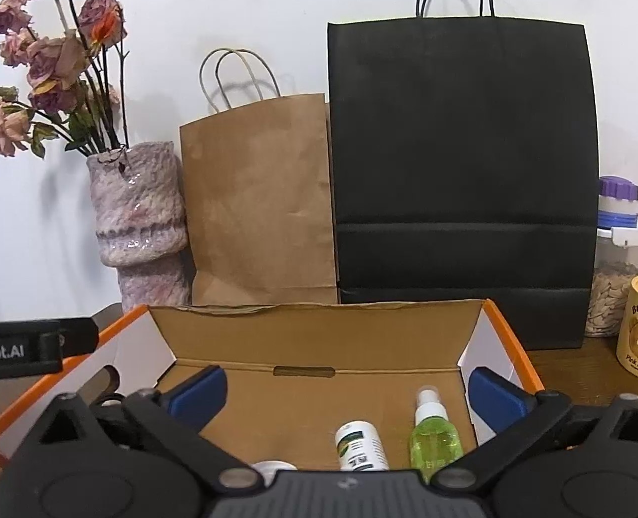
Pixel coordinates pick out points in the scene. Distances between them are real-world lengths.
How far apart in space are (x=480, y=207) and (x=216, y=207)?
310 millimetres

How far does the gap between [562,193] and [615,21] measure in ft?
1.002

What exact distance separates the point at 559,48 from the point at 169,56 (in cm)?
51.4

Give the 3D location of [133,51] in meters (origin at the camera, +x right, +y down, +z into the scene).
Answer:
(-0.311, -0.345, 0.487)

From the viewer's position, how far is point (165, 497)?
1.83 inches

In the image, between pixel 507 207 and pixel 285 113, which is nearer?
pixel 507 207

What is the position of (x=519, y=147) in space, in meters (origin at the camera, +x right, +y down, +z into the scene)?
(0.178, -0.104, 0.290)

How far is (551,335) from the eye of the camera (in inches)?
12.59

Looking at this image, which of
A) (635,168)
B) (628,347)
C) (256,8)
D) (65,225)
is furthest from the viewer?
(65,225)

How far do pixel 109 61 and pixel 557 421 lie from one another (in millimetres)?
701

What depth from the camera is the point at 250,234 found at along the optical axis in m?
0.434

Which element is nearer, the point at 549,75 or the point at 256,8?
the point at 549,75

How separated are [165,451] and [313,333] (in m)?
0.271

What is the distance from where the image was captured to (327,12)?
40.3cm

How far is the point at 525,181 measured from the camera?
0.296 metres

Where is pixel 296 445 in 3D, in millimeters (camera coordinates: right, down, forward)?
(-19, 138, 251)

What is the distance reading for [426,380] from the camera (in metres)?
0.306

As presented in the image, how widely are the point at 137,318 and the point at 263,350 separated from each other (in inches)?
5.24

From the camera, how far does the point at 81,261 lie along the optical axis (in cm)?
64.8

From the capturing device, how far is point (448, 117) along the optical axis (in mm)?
305

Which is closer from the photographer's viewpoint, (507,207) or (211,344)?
(507,207)

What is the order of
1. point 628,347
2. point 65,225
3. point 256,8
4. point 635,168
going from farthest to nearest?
point 65,225 > point 256,8 > point 635,168 > point 628,347

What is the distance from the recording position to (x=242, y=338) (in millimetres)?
350
